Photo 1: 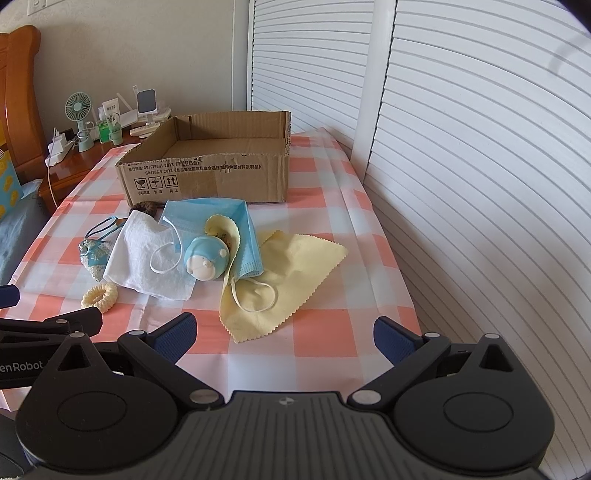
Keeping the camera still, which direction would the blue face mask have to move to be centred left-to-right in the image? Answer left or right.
Right
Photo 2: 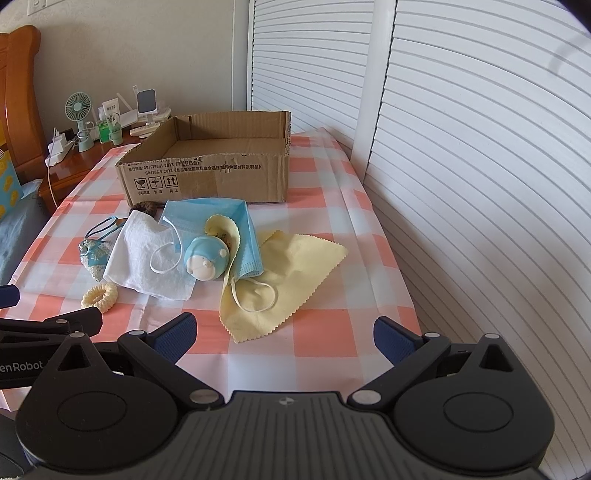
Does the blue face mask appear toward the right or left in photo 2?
Left
